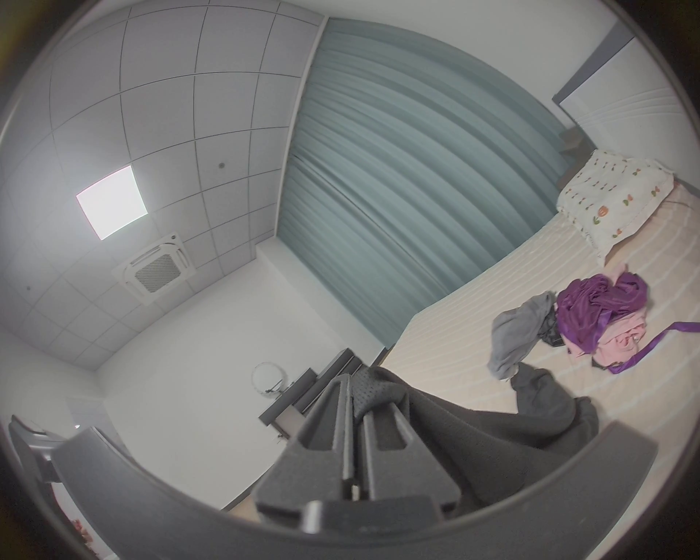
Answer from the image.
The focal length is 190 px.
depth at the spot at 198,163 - 4 feet
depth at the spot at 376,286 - 8 feet
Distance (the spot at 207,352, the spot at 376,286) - 9 feet
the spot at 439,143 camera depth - 4 feet
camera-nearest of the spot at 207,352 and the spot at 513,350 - The spot at 513,350
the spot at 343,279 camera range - 9 feet
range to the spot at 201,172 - 5 feet
